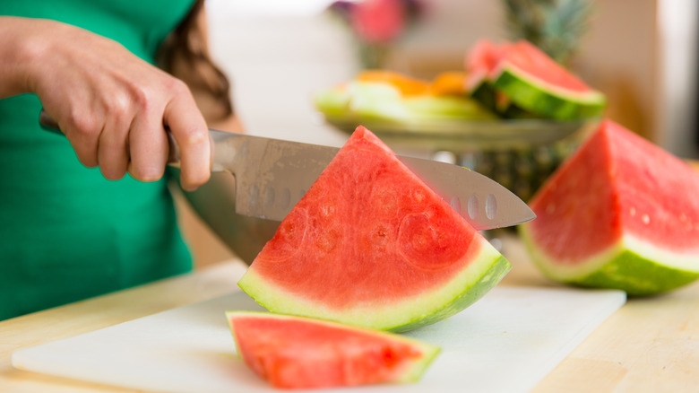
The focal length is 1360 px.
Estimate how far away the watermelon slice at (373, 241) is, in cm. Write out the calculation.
Edges: (326, 165), (484, 294)
Actual size: about 9.9 cm
Size in pixels = sqrt((484 - 326)^2 + (294 - 165)^2) = 204 px
Depth = focal length * actual size / size in pixels = 1360 * 9.9 / 204 = 66.0 cm
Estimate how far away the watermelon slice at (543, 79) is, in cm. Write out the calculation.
Edges: (466, 87), (604, 95)
Actual size: about 9.7 cm
Size in pixels = sqrt((604 - 466)^2 + (95 - 87)^2) = 138 px
Depth = focal length * actual size / size in pixels = 1360 * 9.7 / 138 = 95.6 cm
